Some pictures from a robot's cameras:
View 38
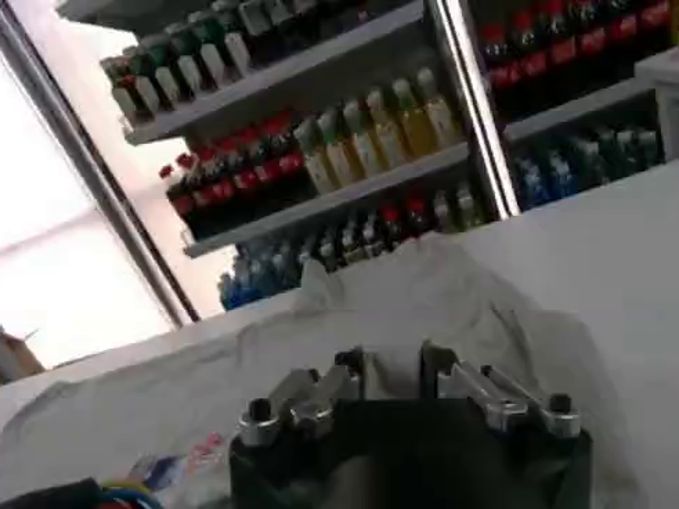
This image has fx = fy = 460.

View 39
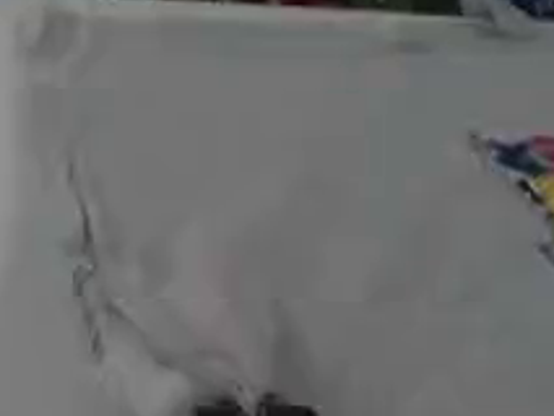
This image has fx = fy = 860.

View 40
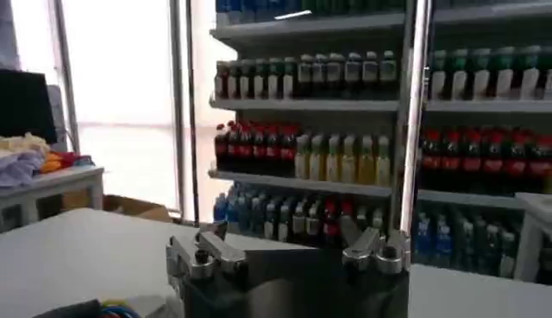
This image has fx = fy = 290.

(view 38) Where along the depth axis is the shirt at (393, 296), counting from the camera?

43.4 cm

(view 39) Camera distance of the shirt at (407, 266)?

40.4 cm

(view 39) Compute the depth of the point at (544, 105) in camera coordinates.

58.3 cm

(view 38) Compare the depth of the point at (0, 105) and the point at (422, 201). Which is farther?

The point at (0, 105)

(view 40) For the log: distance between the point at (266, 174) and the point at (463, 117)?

96.7 cm

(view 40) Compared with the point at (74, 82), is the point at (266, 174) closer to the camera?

Yep

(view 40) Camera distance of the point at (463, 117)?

132.8 cm

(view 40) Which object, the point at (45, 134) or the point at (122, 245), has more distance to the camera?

The point at (45, 134)

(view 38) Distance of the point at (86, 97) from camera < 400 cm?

Yep

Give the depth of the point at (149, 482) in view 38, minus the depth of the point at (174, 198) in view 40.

-208.1 cm

